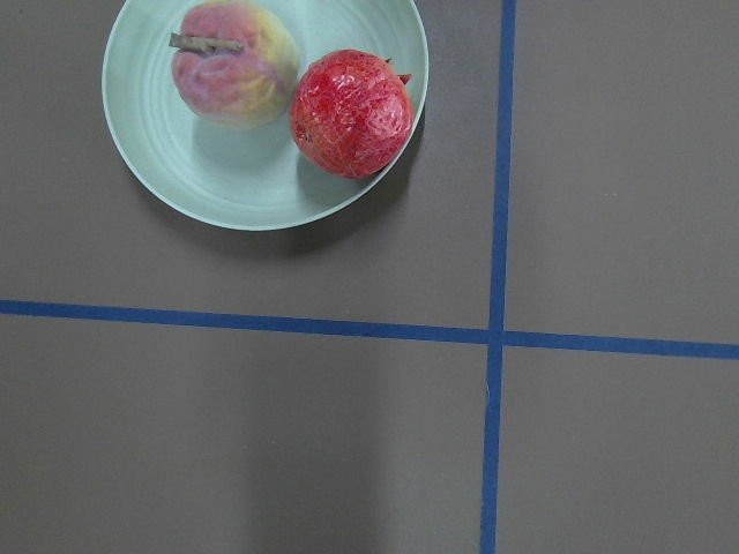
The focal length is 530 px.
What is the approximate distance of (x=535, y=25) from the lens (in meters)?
0.396

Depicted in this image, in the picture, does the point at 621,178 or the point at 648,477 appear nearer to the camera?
the point at 648,477

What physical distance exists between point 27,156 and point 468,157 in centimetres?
33.1

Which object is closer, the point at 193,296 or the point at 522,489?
the point at 522,489

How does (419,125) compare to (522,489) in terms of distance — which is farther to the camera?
(419,125)

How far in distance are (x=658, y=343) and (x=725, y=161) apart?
0.140 meters

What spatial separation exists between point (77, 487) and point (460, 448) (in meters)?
0.268

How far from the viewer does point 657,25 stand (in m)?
0.392

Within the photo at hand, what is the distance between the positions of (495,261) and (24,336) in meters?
0.344

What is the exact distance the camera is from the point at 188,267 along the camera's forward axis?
386mm

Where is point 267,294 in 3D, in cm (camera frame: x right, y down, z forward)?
(-7.3, 1.4, 38.2)

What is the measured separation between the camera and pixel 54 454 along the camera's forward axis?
375 mm

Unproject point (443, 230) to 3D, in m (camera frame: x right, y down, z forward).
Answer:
(0.053, -0.032, 0.381)

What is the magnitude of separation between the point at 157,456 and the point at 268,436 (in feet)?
0.260

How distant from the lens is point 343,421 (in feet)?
1.211

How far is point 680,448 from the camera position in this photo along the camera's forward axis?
1.173 feet

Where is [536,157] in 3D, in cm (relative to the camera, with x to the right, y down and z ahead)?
(12.0, -8.5, 38.4)

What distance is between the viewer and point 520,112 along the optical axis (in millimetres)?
389

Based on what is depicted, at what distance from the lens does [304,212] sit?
1.229 feet

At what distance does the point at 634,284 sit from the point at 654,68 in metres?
0.160

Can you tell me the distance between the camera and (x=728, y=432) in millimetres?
357
